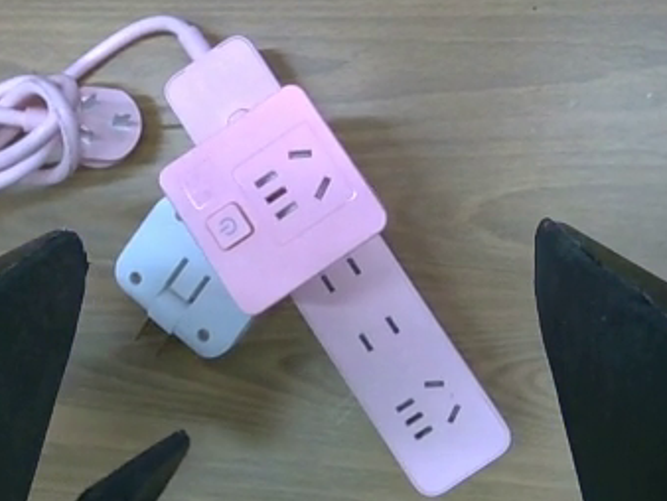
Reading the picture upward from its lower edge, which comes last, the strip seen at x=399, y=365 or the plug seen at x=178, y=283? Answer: the plug
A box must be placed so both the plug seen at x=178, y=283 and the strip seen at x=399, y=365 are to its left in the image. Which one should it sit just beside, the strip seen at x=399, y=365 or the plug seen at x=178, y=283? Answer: the strip
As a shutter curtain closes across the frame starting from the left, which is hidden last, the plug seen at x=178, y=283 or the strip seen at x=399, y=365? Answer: the strip
